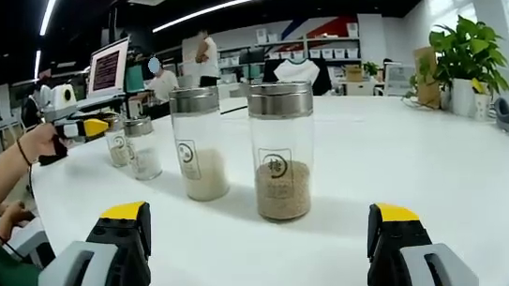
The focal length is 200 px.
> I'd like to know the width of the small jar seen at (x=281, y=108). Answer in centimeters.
4.8 centimeters
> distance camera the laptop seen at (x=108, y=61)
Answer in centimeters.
66.8 centimeters
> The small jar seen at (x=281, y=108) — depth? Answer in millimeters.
137 millimeters
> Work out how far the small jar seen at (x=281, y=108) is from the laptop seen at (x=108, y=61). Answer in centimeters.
90.5 centimeters
